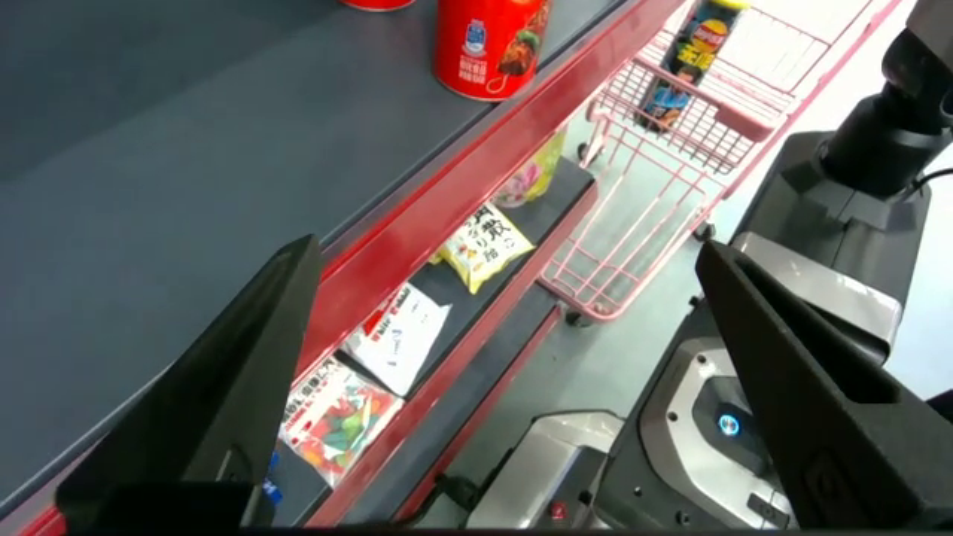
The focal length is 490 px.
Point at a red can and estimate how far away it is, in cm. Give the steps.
Location: (492, 30)
Endpoints: (437, 50), (539, 50)
Span in pixels = 539 - 437 = 102 px
True span ~ 6.1 cm
Depth = focal length * true span / span in pixels = 490 * 6.1 / 102 = 29.3 cm
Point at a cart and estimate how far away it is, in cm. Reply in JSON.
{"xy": [725, 131], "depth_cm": 70.3}
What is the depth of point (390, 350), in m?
0.61
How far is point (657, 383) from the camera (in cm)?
39.0
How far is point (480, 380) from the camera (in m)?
1.06
